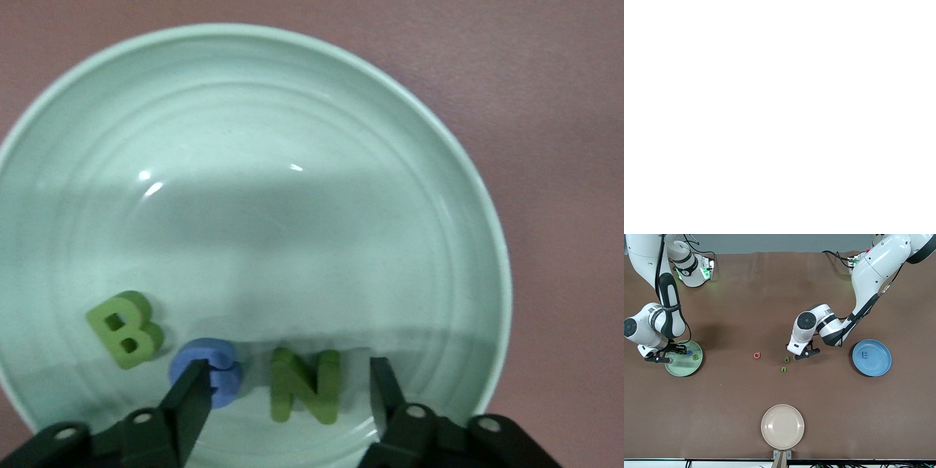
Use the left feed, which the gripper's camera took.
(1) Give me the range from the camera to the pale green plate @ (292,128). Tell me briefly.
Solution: About 13.7 cm.
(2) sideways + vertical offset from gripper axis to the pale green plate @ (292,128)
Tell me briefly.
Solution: Slide 0.3 cm right and 10.1 cm up.
